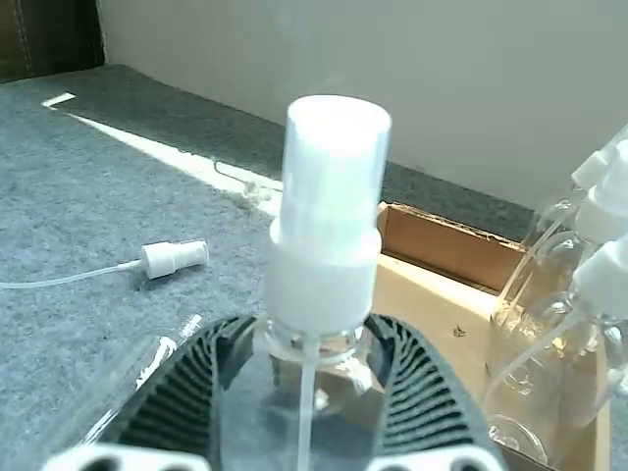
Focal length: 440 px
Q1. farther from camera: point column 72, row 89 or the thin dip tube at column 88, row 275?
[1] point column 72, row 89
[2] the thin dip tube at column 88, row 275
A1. 1

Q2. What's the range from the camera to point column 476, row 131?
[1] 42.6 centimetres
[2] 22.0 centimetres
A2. 1

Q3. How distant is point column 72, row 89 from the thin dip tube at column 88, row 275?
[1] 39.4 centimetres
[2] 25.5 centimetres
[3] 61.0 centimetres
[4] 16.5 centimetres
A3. 1

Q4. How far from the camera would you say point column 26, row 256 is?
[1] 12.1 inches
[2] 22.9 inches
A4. 1

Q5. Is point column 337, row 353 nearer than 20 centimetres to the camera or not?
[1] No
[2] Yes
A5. 2

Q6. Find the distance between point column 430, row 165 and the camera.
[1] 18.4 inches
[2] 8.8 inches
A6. 1

